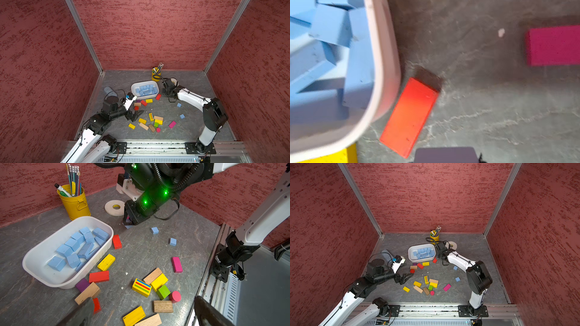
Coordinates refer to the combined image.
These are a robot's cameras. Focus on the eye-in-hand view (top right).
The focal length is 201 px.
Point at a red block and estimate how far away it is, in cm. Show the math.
Position in the image: (409, 116)
Edges: (392, 150), (425, 85)
Size in the image = √((425 - 392)² + (150 - 85)²) = 73 px
Actual size ≈ 6.0 cm
Depth = focal length × actual size / size in the image = 201 × 6.0 / 73 = 16.5 cm
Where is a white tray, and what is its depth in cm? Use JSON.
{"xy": [383, 60], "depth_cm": 13.3}
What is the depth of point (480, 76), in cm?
18.2
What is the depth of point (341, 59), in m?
0.206
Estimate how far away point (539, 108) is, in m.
0.172
